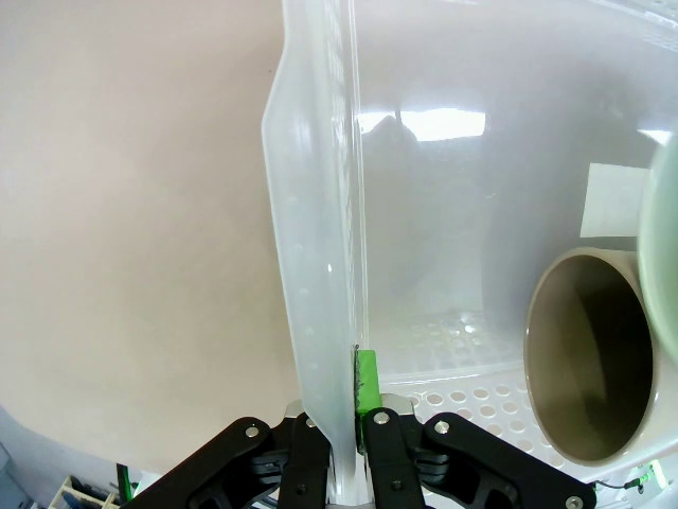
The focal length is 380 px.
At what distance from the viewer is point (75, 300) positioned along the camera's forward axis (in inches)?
8.70

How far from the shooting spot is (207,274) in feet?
0.658

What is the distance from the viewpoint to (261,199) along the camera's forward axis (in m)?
0.181

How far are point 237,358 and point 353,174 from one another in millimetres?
132

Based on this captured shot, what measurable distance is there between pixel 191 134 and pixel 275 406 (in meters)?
0.175

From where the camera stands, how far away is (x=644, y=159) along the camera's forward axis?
15.2cm

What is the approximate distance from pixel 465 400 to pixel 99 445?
1.123 ft

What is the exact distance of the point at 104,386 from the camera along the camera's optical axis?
0.255 metres

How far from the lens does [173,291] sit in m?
0.208

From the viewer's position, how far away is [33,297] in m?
0.226

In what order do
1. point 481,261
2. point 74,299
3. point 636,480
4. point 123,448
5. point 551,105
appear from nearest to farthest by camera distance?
point 551,105 → point 481,261 → point 74,299 → point 123,448 → point 636,480

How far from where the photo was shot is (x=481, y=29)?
5.41 inches

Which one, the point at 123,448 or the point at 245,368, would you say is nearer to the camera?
the point at 245,368

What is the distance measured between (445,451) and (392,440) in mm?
14

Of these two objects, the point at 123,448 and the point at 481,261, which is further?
the point at 123,448

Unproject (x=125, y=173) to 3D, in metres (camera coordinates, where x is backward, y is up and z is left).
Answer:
(-0.180, 0.046, 0.114)

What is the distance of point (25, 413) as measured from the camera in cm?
30.3

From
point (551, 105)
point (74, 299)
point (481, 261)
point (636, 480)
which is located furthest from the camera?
point (636, 480)

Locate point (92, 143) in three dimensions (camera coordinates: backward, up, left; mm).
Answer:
(-174, 64, 135)

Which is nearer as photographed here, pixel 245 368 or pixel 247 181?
pixel 247 181

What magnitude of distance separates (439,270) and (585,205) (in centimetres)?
8.5

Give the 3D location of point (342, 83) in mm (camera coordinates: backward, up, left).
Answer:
(-151, 75, -2)

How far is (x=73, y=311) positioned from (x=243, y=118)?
0.187m
